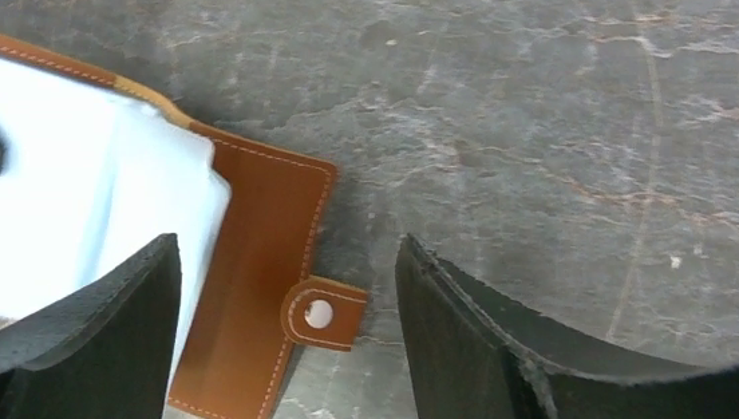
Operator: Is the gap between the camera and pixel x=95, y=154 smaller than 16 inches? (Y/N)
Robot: Y
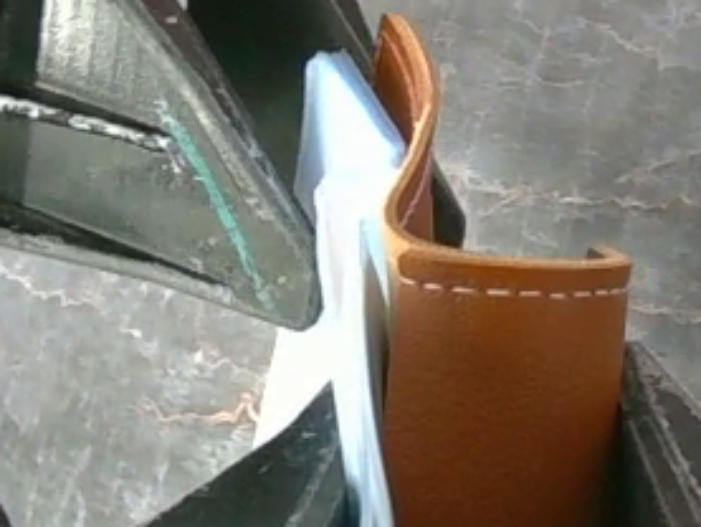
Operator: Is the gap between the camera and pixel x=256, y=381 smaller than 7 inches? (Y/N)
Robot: N
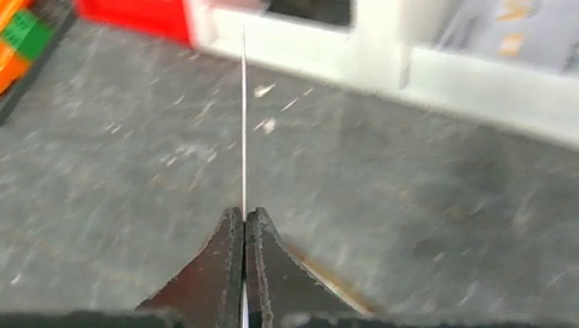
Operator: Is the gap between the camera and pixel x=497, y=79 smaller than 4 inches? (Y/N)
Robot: N
